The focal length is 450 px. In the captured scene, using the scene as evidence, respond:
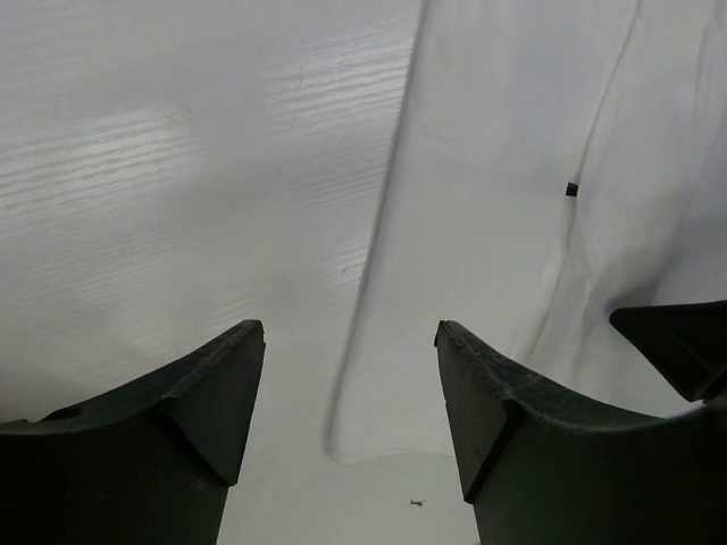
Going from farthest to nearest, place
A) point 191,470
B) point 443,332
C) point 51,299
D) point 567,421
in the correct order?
point 51,299 → point 443,332 → point 191,470 → point 567,421

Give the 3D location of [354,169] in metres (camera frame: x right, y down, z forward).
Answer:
(-0.007, -0.062, 0.253)

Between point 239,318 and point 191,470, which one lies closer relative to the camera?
point 191,470

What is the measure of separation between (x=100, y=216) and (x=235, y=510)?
0.205 metres

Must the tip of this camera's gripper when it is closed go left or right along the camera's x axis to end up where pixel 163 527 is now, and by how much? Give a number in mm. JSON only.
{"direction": "left", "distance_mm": 31}

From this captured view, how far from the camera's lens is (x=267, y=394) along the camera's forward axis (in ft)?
0.908

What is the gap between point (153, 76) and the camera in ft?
0.688

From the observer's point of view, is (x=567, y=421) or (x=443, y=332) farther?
(x=443, y=332)

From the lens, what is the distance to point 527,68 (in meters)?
0.266

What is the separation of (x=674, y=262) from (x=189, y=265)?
364 millimetres

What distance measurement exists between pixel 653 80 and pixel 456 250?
0.179 m

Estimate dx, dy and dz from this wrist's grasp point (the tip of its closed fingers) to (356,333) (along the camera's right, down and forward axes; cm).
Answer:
(-0.1, 1.8, 13.4)

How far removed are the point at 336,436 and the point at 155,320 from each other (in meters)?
0.141

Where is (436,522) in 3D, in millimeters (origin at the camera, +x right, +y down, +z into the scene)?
(57, 197, 356)

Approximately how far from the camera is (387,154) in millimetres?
256

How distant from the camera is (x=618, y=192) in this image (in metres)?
0.317

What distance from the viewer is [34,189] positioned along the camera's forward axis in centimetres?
20.8

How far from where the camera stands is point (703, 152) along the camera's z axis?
0.331 metres

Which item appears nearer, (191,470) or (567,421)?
(567,421)

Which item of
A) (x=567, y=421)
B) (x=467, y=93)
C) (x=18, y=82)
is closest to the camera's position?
(x=567, y=421)

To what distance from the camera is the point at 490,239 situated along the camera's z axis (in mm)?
294

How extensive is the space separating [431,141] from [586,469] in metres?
0.233

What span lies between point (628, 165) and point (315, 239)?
0.230m

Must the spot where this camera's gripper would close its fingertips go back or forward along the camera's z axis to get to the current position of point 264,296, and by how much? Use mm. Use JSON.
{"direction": "forward", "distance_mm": 109}

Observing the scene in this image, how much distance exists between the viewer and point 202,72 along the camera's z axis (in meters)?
0.215

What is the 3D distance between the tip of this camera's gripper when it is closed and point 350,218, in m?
0.122

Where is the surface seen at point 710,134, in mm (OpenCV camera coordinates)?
(256, -108, 328)
